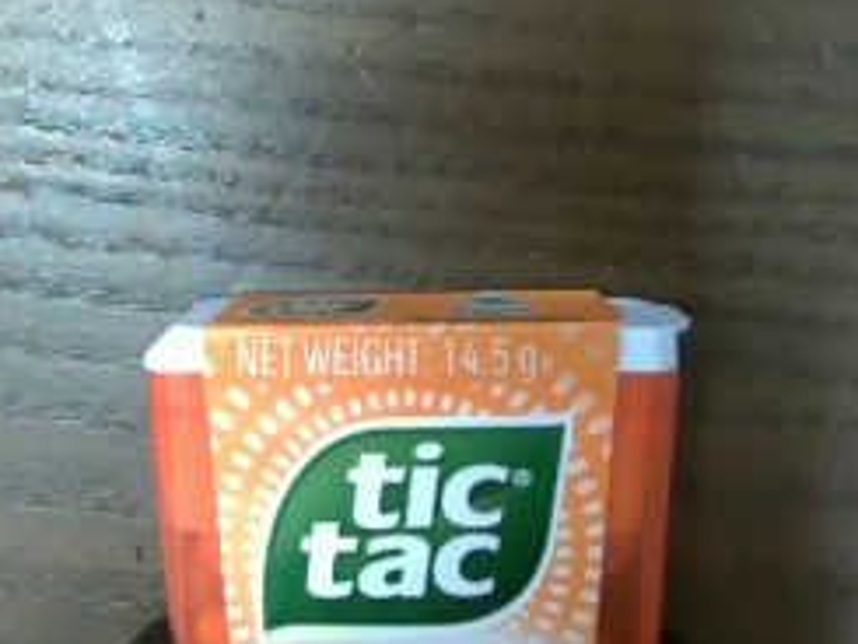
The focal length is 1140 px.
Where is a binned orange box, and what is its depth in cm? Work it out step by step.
Location: (411, 439)
Edges: (169, 600), (660, 600)
Size in the image = 660 - 169 = 491 px
Actual size ≈ 3.2 cm
Distance from the camera = focal length * actual size / size in the image = 1140 * 3.2 / 491 = 7.4 cm
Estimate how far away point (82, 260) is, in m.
0.09
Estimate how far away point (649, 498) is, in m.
0.07
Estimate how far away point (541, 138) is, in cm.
9.2
